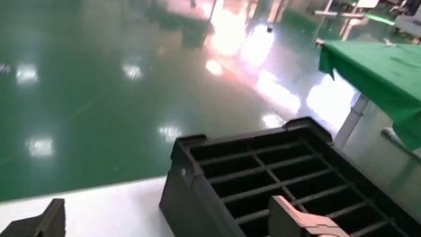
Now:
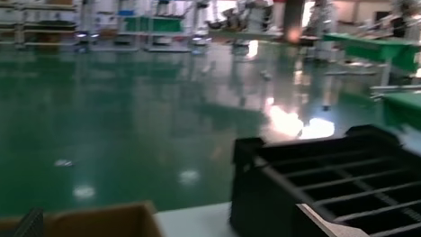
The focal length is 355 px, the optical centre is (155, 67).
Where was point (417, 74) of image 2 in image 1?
[358, 3]
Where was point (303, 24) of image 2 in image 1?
out of view
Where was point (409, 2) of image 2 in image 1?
out of view
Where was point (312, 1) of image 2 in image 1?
out of view
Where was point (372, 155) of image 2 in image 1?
[303, 151]
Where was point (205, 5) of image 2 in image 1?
out of view
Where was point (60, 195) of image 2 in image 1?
out of view
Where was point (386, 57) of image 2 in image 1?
out of view
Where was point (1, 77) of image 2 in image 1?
out of view
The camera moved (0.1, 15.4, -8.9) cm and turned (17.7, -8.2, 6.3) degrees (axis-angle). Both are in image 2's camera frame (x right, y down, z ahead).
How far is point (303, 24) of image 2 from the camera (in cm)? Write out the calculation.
Same point in image 1: out of view, so can't triangulate
Estimated depth: about 701.8 cm
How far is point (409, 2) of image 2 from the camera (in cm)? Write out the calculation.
Same point in image 1: out of view, so can't triangulate
Estimated depth: about 509.9 cm
